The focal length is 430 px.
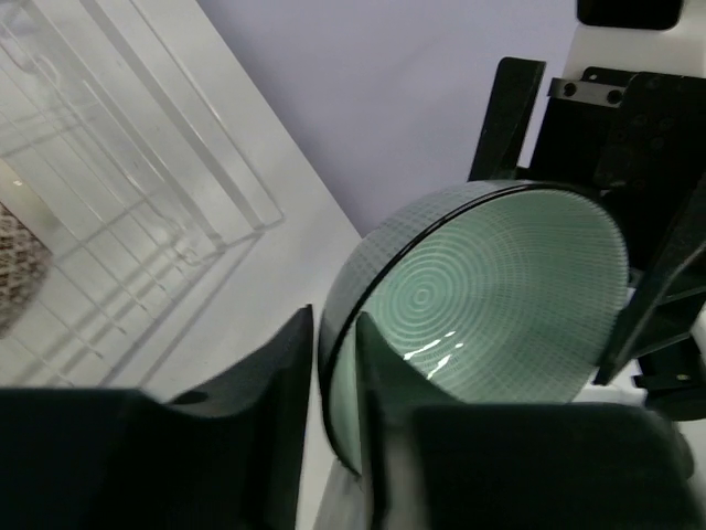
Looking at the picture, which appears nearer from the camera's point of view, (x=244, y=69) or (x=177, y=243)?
(x=177, y=243)

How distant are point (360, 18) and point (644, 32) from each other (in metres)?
0.487

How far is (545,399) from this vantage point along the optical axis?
16.7cm

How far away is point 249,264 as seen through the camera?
20.68 inches

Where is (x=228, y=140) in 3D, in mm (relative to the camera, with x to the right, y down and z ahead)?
(-161, -166, 564)

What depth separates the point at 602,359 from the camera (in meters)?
0.151

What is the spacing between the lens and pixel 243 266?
51.5 centimetres

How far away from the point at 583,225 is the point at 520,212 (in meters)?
0.020

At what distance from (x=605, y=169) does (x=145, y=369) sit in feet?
1.227

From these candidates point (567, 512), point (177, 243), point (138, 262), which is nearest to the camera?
point (567, 512)

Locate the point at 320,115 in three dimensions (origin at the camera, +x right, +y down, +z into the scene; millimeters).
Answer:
(-50, -244, 692)

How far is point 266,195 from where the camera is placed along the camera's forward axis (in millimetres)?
593

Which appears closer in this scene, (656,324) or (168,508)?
(168,508)

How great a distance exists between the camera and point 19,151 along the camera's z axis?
0.348m

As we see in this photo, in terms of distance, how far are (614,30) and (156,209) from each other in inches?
15.94

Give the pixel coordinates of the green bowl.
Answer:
(485, 298)

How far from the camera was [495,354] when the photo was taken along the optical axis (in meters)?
0.176

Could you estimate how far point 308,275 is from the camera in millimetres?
615
